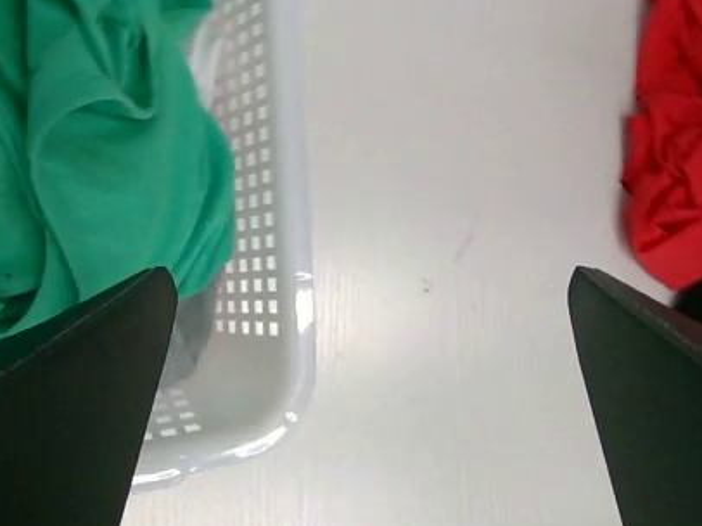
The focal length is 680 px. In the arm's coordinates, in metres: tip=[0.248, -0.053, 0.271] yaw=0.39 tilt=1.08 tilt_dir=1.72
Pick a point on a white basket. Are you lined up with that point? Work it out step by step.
White basket: at (248, 390)
Where the gripper would land, going straight down: (207, 289)
Error right in the image ≈ 0.019 m
Error up in the image ≈ -0.047 m
Image right, in the arm's axes = (cos(yaw), sin(yaw)) = (cos(0.39), sin(0.39)) = (0.925, 0.380)
Image up, in the arm's axes = (-sin(yaw), cos(yaw)) = (-0.380, 0.925)
Move = error right · image right + error up · image up = 0.019 · (0.925, 0.380) + (-0.047) · (-0.380, 0.925) = (0.035, -0.036) m
New position = tip + move = (0.248, -0.053) + (0.035, -0.036) = (0.283, -0.089) m
Length of the move = √(0.035² + (-0.036)²) = 0.050 m
Lined up (within 0.02 m)? 0.050 ≥ 0.02, so no
